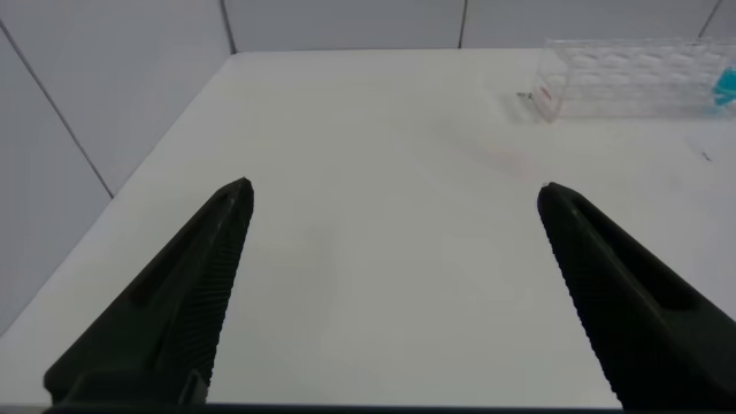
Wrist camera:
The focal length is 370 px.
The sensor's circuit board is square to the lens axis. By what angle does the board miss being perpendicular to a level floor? 43 degrees
